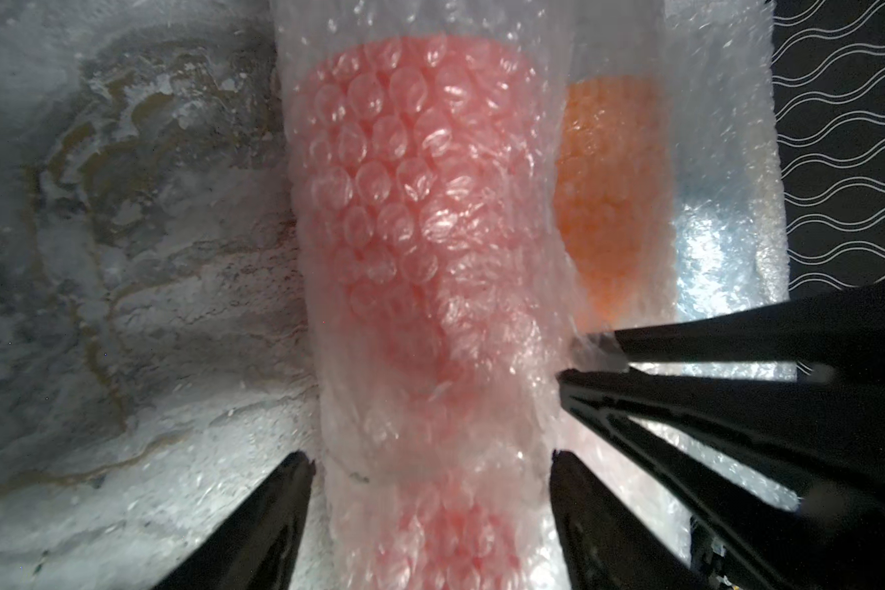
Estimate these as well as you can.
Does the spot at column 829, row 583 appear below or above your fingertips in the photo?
Below
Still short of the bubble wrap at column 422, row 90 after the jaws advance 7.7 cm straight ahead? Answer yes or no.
No
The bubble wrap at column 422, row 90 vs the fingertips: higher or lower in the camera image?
Higher
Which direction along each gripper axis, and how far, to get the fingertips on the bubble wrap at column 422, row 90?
0.3 cm to the left / 9.1 cm up / 3.8 cm forward
